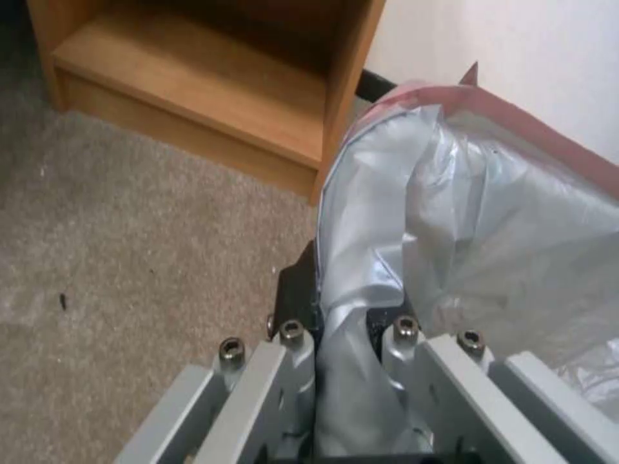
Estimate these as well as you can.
How far is pixel (440, 29) from me, looking through this camera? Tell me briefly.
That's 64.4cm.

What distance separates pixel (92, 108) from the camera? Tell me briefly.
The depth is 46.4cm.

Checking: how far is pixel (186, 136) from my camera right now? Tell me briefly.
48.6cm or so.

